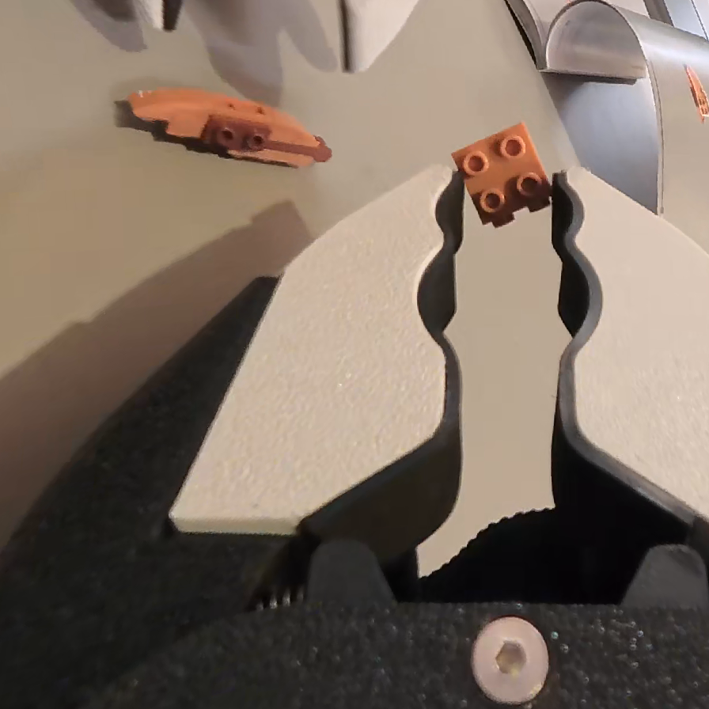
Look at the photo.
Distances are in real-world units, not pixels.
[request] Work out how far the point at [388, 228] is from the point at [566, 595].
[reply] 14.7 centimeters
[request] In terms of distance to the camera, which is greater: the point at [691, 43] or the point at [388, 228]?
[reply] the point at [691, 43]
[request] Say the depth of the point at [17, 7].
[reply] 15.8 centimeters
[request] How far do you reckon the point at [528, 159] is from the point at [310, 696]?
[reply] 9.5 centimeters
